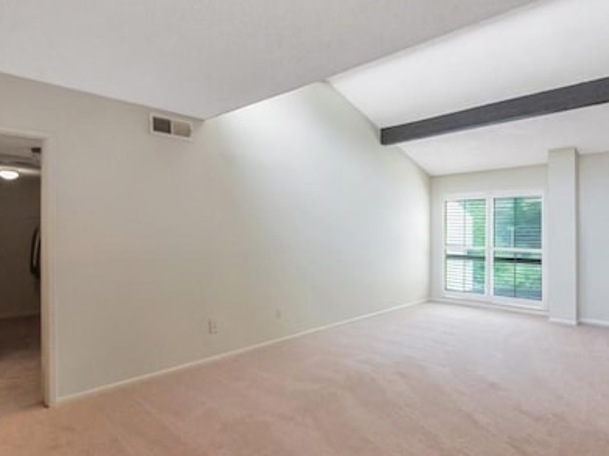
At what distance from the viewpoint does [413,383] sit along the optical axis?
3132 millimetres

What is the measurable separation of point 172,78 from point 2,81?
1100mm

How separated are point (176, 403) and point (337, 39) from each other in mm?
2703

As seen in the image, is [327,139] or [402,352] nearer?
[402,352]

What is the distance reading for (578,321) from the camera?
495cm

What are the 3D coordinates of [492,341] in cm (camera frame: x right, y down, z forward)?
(218, 131, 424)

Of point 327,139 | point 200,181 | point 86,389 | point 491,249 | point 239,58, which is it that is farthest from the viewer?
point 491,249

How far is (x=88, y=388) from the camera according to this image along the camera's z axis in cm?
315

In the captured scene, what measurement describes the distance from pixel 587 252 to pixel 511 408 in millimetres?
3508

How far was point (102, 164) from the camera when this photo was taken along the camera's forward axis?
3265mm

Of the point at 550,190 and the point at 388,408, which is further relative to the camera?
the point at 550,190

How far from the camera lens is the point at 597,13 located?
295 cm

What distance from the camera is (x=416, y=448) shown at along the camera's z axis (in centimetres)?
218

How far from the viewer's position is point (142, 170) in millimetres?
3467

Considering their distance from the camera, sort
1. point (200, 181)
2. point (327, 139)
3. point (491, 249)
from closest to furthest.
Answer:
point (200, 181), point (327, 139), point (491, 249)

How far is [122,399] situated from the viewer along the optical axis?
306 centimetres

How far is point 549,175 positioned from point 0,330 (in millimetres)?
7602

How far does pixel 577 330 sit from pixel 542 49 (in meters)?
3.41

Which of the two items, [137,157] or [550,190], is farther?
[550,190]

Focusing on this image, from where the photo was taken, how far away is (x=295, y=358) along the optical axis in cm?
387

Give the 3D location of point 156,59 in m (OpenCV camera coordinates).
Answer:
(-0.89, -1.03, 2.57)

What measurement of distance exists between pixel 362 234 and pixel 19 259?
506 cm

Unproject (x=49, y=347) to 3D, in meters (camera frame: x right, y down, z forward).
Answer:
(-1.83, 0.88, 3.02)
